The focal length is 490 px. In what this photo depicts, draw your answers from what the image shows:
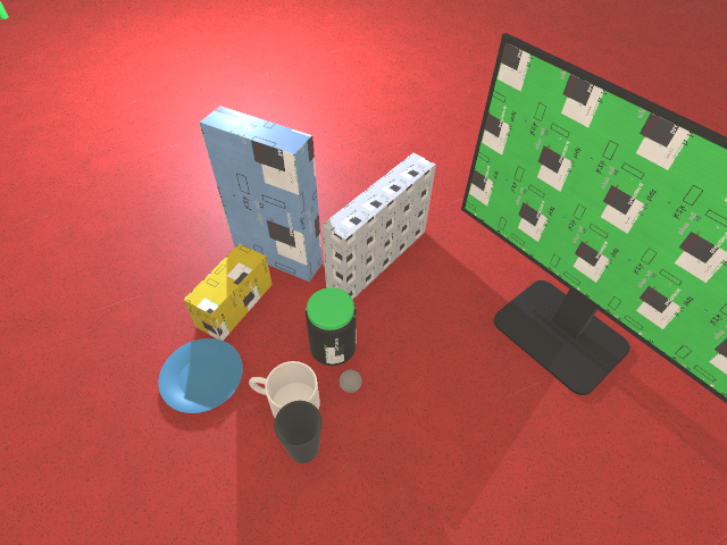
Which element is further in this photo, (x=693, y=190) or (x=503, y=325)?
(x=503, y=325)

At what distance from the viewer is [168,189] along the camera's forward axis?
3.937ft

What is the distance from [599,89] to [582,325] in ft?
1.435

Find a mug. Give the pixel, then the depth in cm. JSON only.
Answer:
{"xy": [289, 385], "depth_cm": 87.4}

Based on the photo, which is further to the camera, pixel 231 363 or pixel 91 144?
pixel 91 144

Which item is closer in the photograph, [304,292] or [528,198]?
[528,198]

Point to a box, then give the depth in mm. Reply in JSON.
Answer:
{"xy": [228, 292], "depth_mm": 891}

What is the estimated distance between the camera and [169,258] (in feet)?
3.481

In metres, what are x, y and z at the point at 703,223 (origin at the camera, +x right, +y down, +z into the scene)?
(0.437, -0.063, 0.626)

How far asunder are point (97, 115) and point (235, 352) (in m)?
0.930

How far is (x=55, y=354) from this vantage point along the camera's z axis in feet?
2.984

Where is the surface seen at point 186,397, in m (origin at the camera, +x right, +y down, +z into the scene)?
(-0.309, 0.220, 0.853)

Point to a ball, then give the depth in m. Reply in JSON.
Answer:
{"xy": [350, 380], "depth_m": 0.845}

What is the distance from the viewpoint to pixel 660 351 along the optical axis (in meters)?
0.782

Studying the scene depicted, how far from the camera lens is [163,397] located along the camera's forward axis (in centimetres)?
84.5

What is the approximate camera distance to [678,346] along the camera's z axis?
0.751m

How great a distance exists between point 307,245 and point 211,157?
23.6 centimetres

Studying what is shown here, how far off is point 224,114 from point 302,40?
39.48 inches

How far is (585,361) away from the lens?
0.908 m

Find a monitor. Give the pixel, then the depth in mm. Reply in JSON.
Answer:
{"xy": [603, 219], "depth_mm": 740}

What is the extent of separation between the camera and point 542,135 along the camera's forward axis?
749 mm
